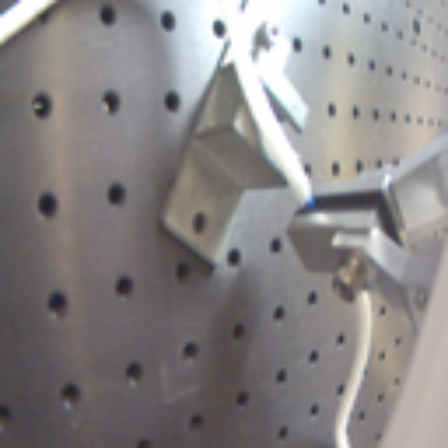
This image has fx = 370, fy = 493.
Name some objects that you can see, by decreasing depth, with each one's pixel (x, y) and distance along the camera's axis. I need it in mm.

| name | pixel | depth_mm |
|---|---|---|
| metal angle bracket | [222, 159] | 140 |
| white cable | [281, 155] | 122 |

